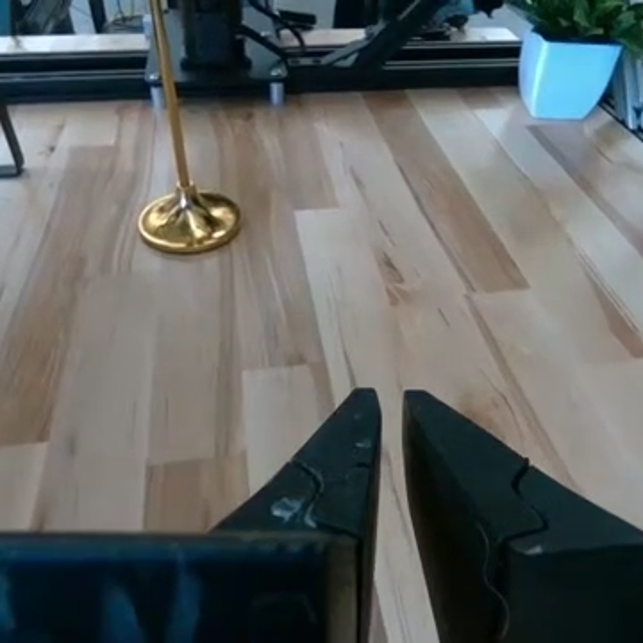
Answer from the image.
Input: Which side of the image, right or left, is nearer to the brass holder at (190, 222)?
Options: right | left
Output: left
Input: Pushing the white pot at (563, 68) leftward: does that bring it nearer the image centre?
Options: yes | no
Output: yes
